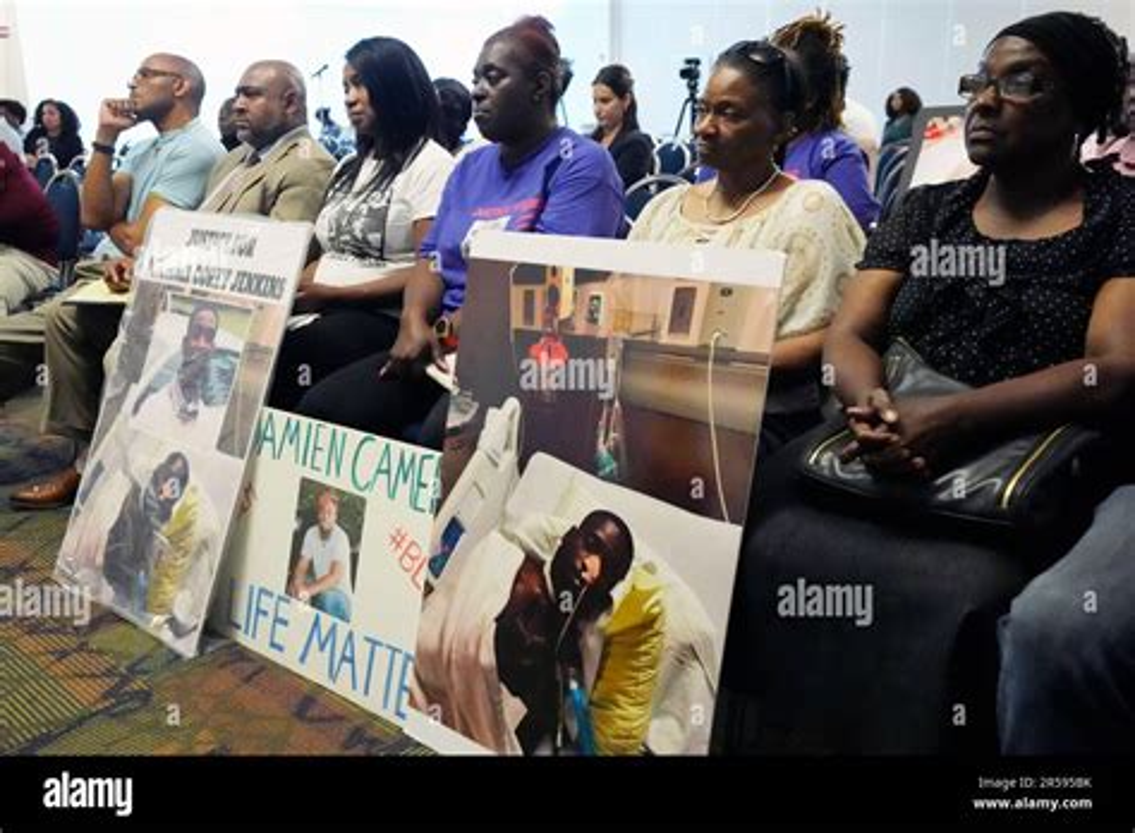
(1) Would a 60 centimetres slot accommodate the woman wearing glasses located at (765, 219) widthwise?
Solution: yes
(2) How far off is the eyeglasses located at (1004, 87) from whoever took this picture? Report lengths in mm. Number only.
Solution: 2508
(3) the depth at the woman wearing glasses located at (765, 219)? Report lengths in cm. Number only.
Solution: 279.0
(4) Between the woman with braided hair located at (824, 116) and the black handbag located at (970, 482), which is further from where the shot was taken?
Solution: woman with braided hair
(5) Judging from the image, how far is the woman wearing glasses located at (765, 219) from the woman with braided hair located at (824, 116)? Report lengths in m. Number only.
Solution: 0.998
